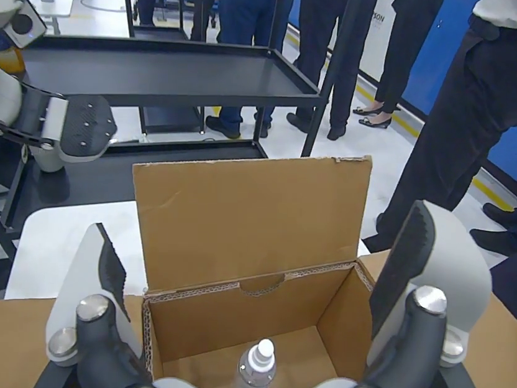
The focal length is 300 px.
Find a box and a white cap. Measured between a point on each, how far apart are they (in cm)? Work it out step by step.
Box: at (273, 264), depth ≈ 29.4 cm
White cap: at (261, 355), depth ≈ 24.9 cm
Offset in the image plane ≈ 6.6 cm
Depth offset = 29.4 - 24.9 = 4.5 cm
Total distance = √(offset in the image plane² + depth offset²) = √(6.6² + 4.5²) = 8.0 cm
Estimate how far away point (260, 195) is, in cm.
26.2
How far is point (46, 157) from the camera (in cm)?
71.4
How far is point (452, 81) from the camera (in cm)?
83.5
